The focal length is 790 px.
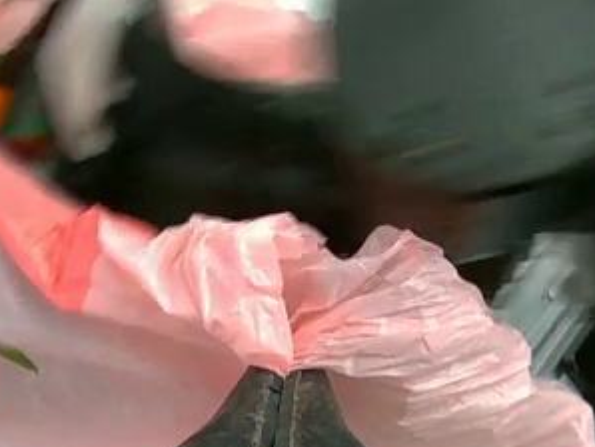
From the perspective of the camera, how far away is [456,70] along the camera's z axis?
0.136 metres

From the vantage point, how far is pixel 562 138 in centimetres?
13.2

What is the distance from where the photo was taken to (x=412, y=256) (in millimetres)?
139

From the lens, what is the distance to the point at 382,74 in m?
0.139

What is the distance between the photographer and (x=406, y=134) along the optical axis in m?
0.137

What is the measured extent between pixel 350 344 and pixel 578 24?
0.066 metres

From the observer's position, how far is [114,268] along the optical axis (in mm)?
158

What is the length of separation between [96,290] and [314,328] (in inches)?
1.98

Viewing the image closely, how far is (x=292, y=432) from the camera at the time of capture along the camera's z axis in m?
0.105

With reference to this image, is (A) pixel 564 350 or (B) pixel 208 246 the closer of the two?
(B) pixel 208 246

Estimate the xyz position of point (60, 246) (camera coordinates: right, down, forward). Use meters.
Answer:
(-0.050, 0.005, 0.168)

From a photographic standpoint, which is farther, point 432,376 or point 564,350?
point 564,350

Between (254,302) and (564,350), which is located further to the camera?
(564,350)

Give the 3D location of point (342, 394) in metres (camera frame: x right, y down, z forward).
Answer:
(0.008, 0.030, 0.136)

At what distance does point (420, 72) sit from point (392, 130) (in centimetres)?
1.1

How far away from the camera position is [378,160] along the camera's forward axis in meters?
0.138

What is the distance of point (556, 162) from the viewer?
131mm

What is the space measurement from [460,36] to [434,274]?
0.135ft

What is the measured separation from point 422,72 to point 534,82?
0.019 metres

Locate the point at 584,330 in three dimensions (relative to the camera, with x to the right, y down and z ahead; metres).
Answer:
(0.194, 0.072, 0.520)

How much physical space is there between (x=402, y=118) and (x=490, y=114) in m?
0.015
